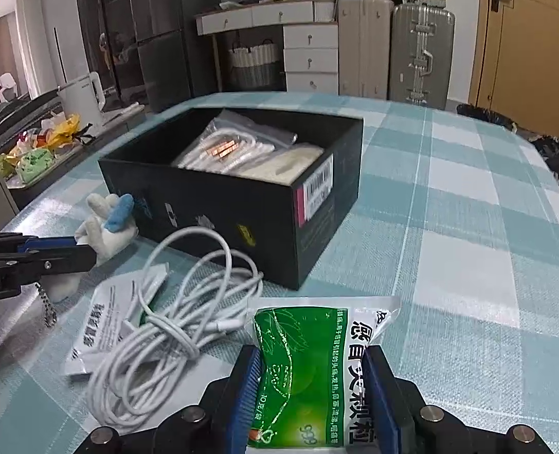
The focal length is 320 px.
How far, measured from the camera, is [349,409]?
9.2 cm

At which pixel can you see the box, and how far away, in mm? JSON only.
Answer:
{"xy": [244, 209], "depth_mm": 171}

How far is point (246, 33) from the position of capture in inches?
83.48

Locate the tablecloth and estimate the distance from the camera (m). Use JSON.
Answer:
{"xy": [475, 229], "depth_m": 0.227}

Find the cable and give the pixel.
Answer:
(173, 332)

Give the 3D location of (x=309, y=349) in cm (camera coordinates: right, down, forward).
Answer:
(1.1, 4.7, 11.4)

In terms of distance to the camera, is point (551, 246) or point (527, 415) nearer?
point (527, 415)

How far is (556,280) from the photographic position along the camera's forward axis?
0.173 meters

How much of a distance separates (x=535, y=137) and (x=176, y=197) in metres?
2.249

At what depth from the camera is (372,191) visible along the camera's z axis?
27.9 cm

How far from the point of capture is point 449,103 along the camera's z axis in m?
1.908

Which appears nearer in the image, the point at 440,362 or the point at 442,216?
the point at 440,362

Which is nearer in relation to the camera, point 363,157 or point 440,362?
point 440,362

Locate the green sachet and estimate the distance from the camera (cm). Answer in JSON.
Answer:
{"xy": [322, 359], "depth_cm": 10.9}

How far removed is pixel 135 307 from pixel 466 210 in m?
0.275

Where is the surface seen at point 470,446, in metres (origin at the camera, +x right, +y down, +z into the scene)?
(0.045, 0.051, 0.051)

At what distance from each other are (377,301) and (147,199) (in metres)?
0.167

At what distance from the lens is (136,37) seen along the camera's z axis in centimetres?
203.9

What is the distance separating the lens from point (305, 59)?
70.04 inches

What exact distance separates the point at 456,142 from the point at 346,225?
10.38 inches

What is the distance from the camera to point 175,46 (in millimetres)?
1978
